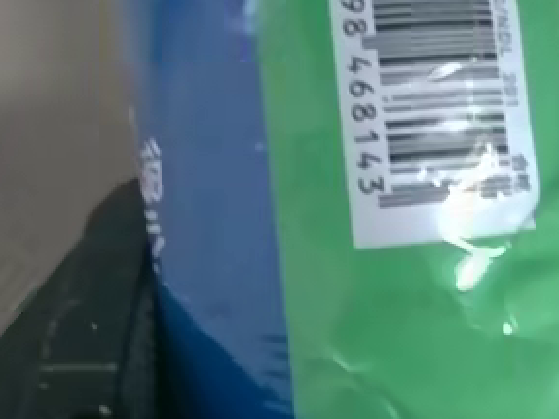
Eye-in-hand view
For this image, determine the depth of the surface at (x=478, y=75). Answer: 2.3in
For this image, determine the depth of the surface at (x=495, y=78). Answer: 2.4in
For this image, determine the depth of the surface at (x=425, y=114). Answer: 2.3in
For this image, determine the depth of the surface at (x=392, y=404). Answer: 2.3in
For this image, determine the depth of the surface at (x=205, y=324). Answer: 2.5in
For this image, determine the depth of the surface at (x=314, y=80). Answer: 2.3in
